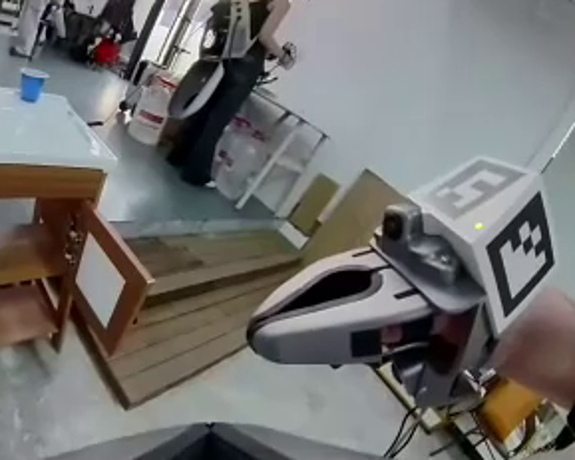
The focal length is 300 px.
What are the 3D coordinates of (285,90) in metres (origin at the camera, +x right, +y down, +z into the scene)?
(0.015, -1.219, 2.610)

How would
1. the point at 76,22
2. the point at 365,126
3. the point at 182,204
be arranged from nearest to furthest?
1. the point at 182,204
2. the point at 365,126
3. the point at 76,22

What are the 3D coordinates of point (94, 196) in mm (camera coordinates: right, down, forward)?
(-428, -90, 592)

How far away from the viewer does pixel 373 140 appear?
7.649 ft

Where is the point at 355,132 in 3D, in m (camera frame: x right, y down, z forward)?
(0.534, -0.756, 2.383)

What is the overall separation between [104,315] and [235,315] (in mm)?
933

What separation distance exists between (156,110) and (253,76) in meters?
0.860

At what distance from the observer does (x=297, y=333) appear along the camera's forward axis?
0.162 m

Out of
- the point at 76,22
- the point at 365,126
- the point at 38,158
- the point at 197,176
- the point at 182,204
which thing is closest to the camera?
the point at 38,158

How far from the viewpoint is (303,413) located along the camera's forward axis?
1323 millimetres

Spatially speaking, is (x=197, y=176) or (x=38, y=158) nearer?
(x=38, y=158)

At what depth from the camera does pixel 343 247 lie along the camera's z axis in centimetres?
240.1

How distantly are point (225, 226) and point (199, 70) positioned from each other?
39.93 inches

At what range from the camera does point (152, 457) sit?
2.53 inches

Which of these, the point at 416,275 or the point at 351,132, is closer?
the point at 416,275

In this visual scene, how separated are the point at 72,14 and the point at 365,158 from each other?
17.365 ft

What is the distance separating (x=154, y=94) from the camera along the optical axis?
2.157m

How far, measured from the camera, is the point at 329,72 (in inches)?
96.36

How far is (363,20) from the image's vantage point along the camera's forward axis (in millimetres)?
2324

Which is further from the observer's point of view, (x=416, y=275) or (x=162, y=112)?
(x=162, y=112)

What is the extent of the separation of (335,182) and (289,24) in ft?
4.958

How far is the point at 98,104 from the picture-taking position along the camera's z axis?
251.5 centimetres

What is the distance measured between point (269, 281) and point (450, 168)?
1.496 m
